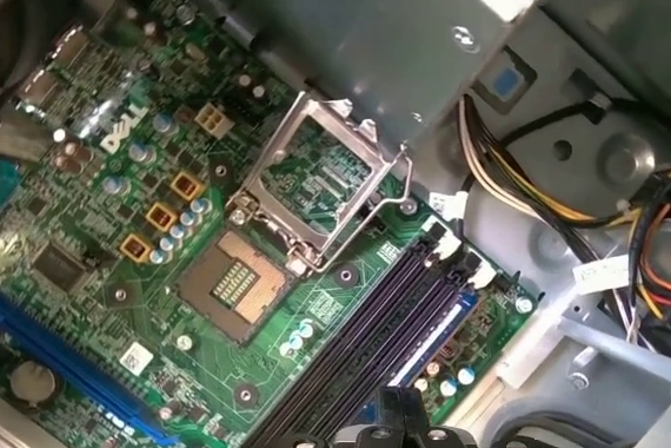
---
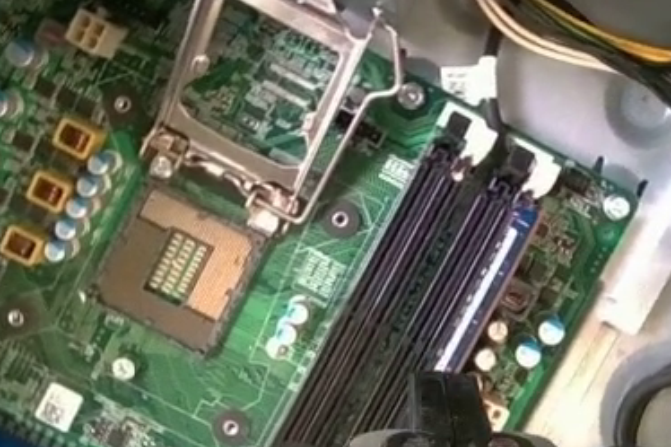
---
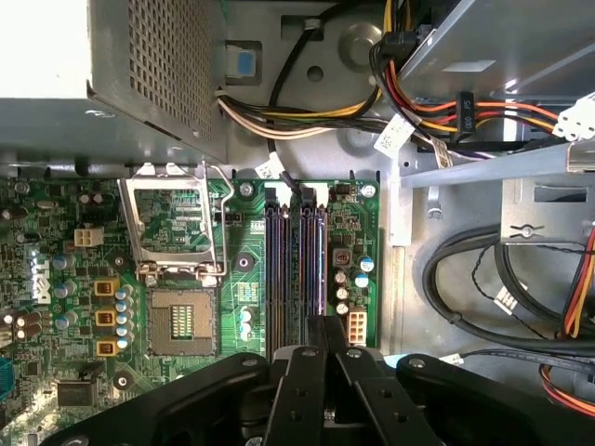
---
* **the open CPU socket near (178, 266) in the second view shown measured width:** 1.7in.
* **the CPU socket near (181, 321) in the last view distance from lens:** 8.8in.
